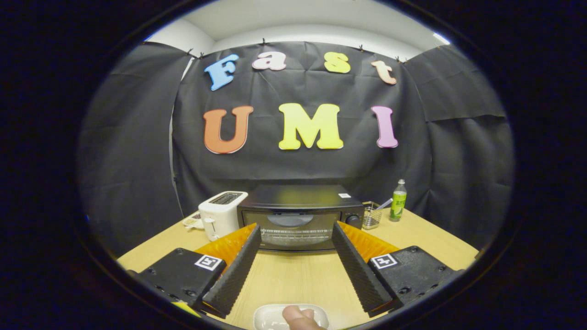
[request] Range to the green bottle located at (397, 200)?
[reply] Roughly 489 mm from the viewpoint.
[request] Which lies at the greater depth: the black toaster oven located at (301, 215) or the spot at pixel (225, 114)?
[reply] The spot at pixel (225, 114), it's more distant.
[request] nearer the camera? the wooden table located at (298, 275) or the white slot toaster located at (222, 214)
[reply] Looks like the wooden table.
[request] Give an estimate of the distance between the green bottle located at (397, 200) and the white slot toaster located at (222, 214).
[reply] It's about 617 mm.
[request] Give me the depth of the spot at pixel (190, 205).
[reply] Roughly 744 mm from the viewpoint.
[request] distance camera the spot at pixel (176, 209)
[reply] Roughly 689 mm from the viewpoint.
